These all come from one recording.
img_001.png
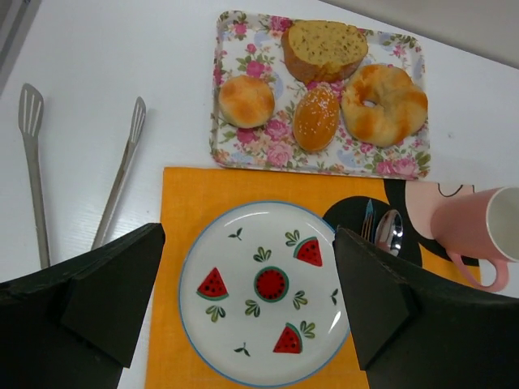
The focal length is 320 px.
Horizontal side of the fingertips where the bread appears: right
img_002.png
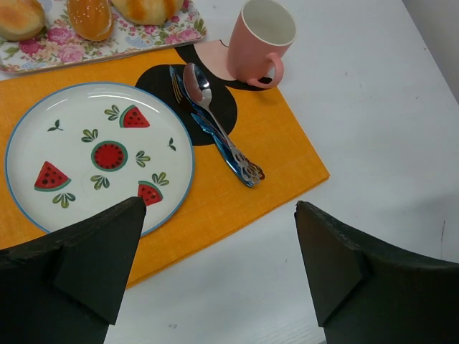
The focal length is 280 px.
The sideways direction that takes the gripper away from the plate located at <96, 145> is right.
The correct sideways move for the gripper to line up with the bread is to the left.
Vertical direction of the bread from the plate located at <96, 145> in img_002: up
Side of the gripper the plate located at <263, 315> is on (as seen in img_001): right
